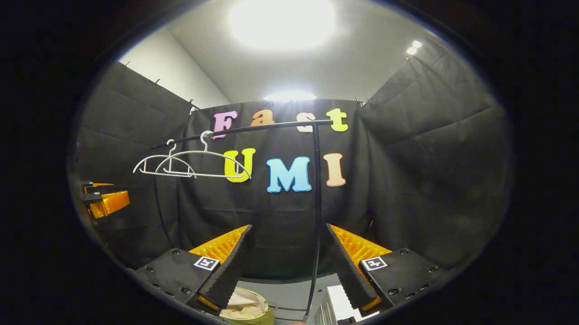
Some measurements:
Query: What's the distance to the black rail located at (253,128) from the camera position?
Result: Depth: 0.462 m.
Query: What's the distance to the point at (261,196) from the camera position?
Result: Depth: 1.058 m.
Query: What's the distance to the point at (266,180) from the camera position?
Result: Depth: 1.095 m.
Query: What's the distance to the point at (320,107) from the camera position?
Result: Depth: 1.284 m.
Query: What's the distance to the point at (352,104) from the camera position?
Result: Depth: 1.274 m.
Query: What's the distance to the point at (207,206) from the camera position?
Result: Depth: 1.004 m.
